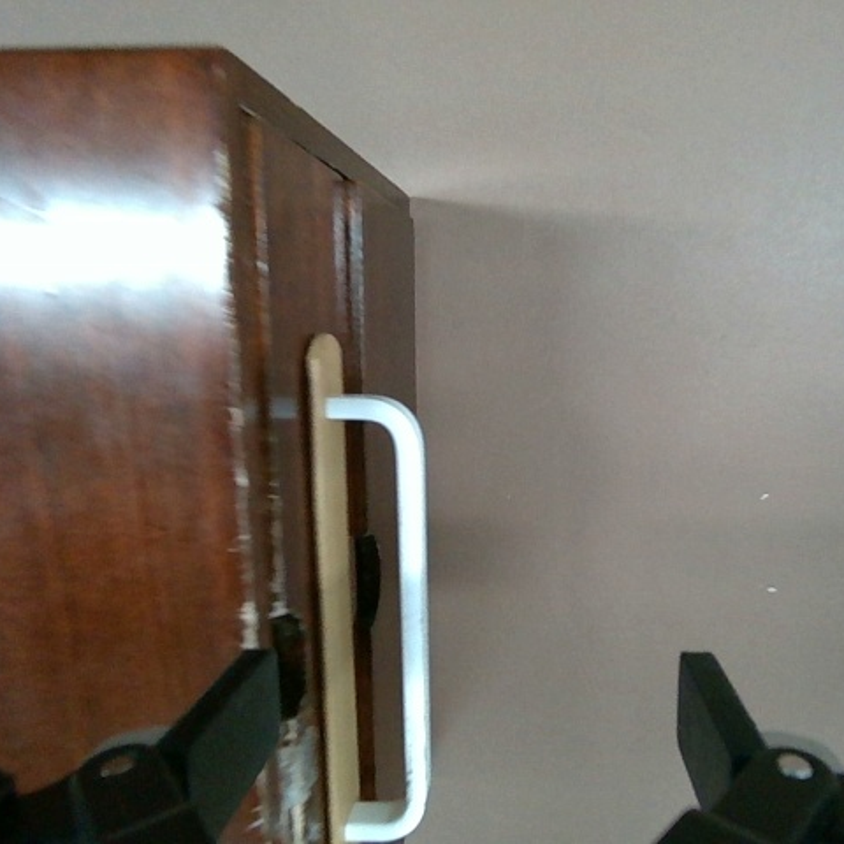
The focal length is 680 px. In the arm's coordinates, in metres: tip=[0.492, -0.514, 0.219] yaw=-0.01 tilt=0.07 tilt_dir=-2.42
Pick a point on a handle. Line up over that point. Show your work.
Handle: pixel (377, 818)
Spot straight below the gripper: (523, 485)
Gap right in the picture: about -0.049 m
Gap up in the picture: about -0.092 m
Picture right, in the arm's axes = (cos(yaw), sin(yaw)) = (cos(-0.01), sin(-0.01)) = (1.000, -0.010)
Picture up, in the arm's axes = (-sin(yaw), cos(yaw)) = (0.010, 1.000)
Move = gap right * picture right + gap up * picture up = -0.049 * (1.000, -0.010) + (-0.092) * (0.010, 1.000) = (-0.050, -0.092) m
Target = tip + move = (0.492, -0.514) + (-0.050, -0.092) = (0.442, -0.606) m
Length of the move = sqrt((-0.050)^2 + (-0.092)^2) = 0.105 m
Lined up before the move (within 0.02 m)? 0.105 >= 0.02, so no
